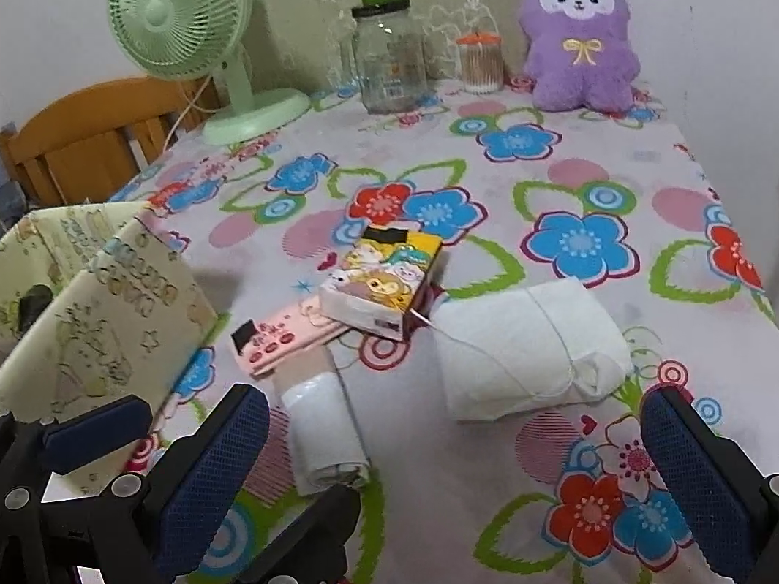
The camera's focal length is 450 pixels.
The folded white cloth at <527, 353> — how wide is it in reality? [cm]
Around 8.9cm.
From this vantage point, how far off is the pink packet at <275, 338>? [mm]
Around 242mm.
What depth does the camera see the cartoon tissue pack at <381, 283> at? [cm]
Around 24.0cm.
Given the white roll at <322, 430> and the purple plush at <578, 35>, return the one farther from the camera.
The purple plush.
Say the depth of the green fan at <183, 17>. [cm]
Around 39.7cm.
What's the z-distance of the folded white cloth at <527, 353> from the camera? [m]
Around 0.198m.
